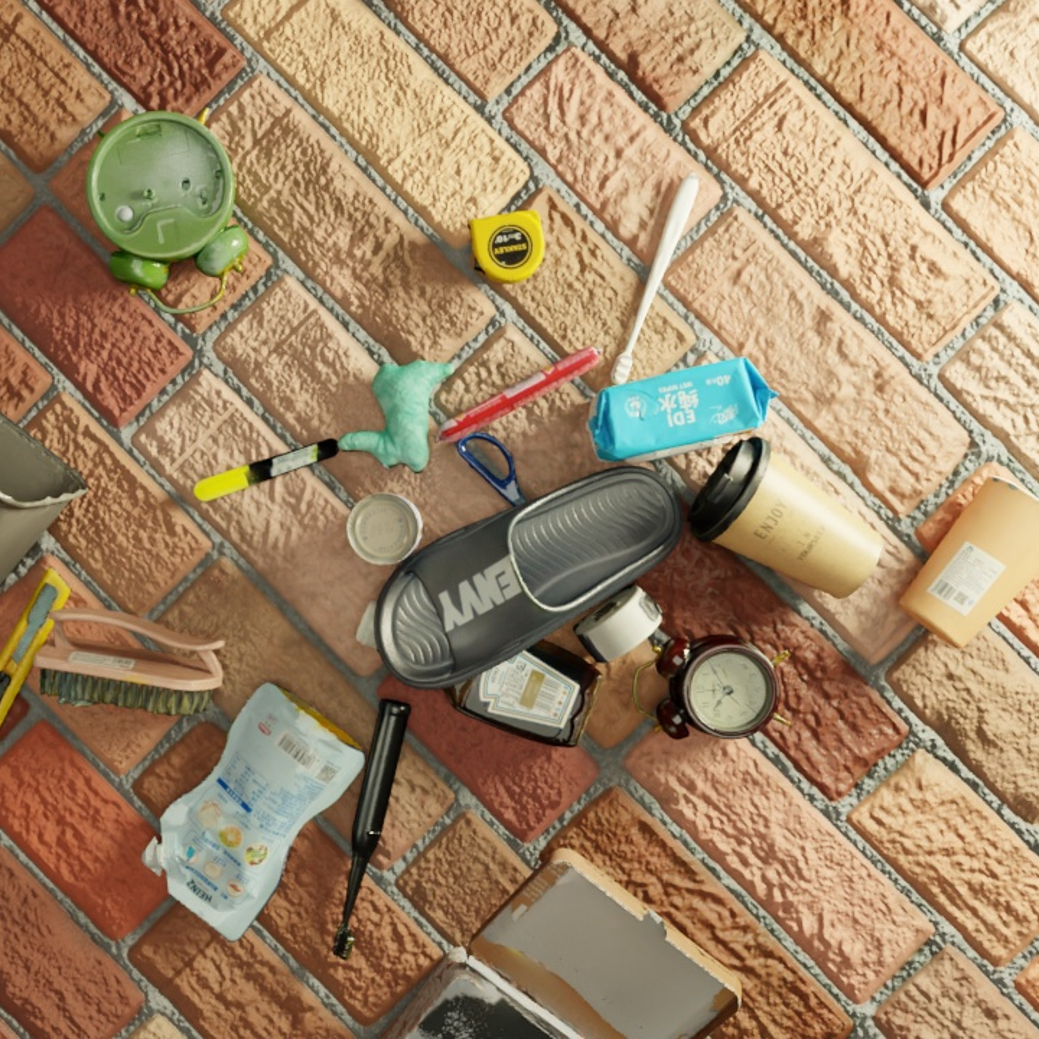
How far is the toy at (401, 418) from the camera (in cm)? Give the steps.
Edge pixels: (418, 359), (388, 467)
Real size across the line of sight ≈ 9.0 cm
Size in pixels = √((418 − 388)² + (467 − 359)²) = 112 px
Focal length ≈ 1320 px
Depth = focal length × real size / size in pixels = 1320 × 9.0 / 112 = 106.1 cm
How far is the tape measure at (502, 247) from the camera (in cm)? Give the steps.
Edge pixels: (471, 246), (544, 246)
Real size across the line of sight ≈ 5.9 cm
Size in pixels = 544 − 471 = 73 px
Depth = focal length × real size / size in pixels = 1320 × 5.9 / 73 = 106.7 cm
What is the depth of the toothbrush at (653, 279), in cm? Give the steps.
Edge pixels: (693, 172), (617, 384)
Real size across the line of sight ≈ 18.1 cm
Size in pixels = √((693 − 617)² + (384 − 172)²) = 225 px
Depth = focal length × real size / size in pixels = 1320 × 18.1 / 225 = 106.2 cm
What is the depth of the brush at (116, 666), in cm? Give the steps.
Edge pixels: (35, 657), (223, 676)
Real size across the line of sight ≈ 15.1 cm
Size in pixels = √((223 − 35)² + (676 − 657)²) = 189 px
Depth = focal length × real size / size in pixels = 1320 × 15.1 / 189 = 105.5 cm
